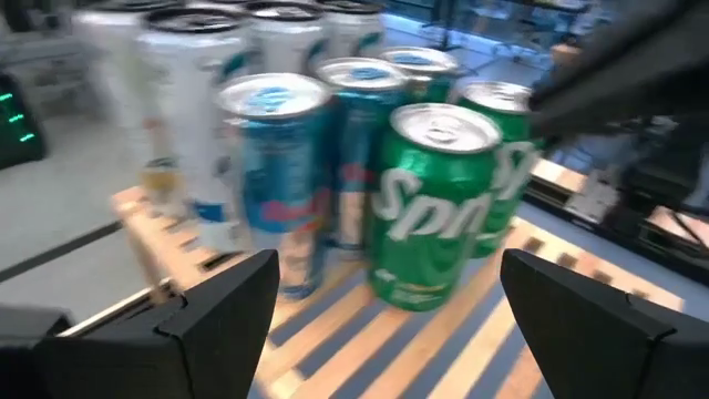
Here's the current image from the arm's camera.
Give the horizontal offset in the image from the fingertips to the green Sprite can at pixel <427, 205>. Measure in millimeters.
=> right 25 mm
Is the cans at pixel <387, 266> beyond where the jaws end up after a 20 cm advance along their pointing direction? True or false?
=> false
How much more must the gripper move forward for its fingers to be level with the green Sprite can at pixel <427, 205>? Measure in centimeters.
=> 7.6 cm
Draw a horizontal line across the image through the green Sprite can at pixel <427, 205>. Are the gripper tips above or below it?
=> below
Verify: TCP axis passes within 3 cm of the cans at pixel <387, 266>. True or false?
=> false
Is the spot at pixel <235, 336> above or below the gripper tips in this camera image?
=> below
